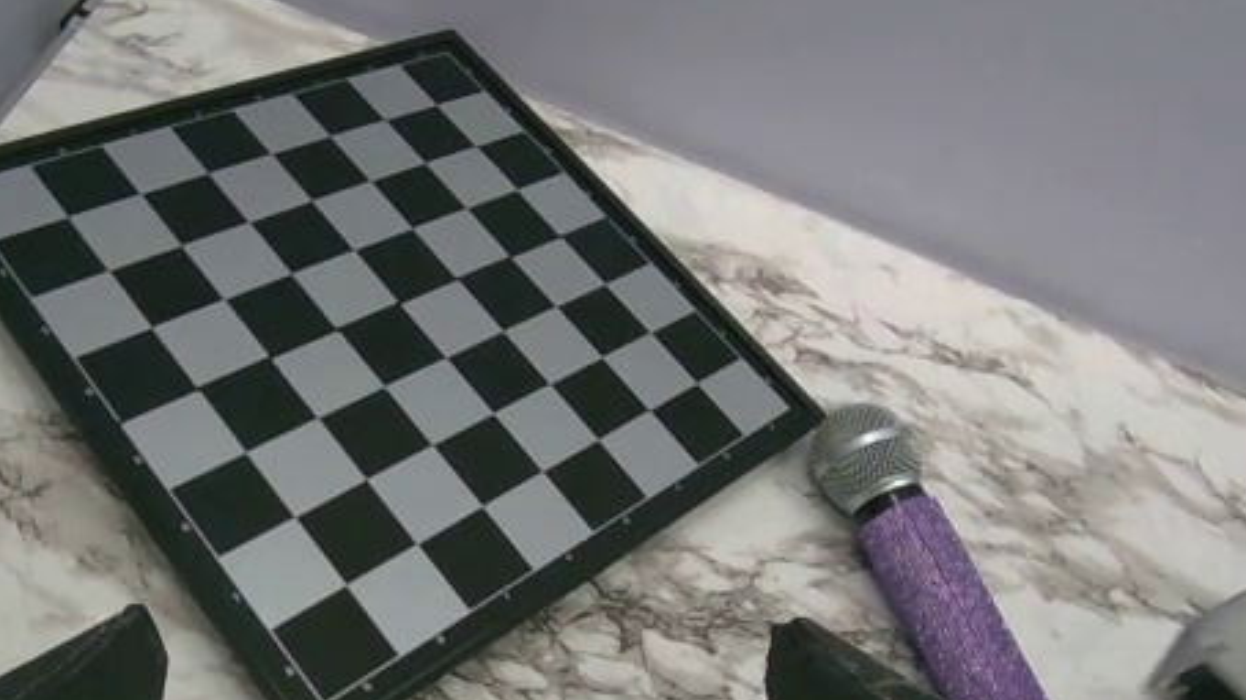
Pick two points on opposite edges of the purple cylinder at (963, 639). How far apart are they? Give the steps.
Physical size ≈ 3.9 cm
Edges: (925, 662), (1001, 618)
Size in pixels = sqrt((1001 - 925)^2 + (662 - 618)^2) = 88 px
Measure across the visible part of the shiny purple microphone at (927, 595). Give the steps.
Physical size ≈ 4.0 cm
Edges: (894, 613), (974, 571)
Size in pixels = sqrt((974 - 894)^2 + (613 - 571)^2) = 90 px
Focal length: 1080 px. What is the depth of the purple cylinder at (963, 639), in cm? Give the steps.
Distance from the camera = focal length * physical size / size in pixels = 1080 * 3.9 / 88 = 47.9 cm
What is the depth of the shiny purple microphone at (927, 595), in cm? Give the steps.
Distance from the camera = focal length * physical size / size in pixels = 1080 * 4.0 / 90 = 48.0 cm
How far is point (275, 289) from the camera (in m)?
0.487
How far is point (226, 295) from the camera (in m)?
0.478
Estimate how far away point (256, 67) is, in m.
0.596
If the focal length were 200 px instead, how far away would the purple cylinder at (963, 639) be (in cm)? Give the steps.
Distance from the camera = focal length * physical size / size in pixels = 200 * 3.9 / 88 = 8.9 cm
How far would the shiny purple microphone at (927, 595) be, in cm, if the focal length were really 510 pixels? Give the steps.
Distance from the camera = focal length * physical size / size in pixels = 510 * 4.0 / 90 = 22.7 cm
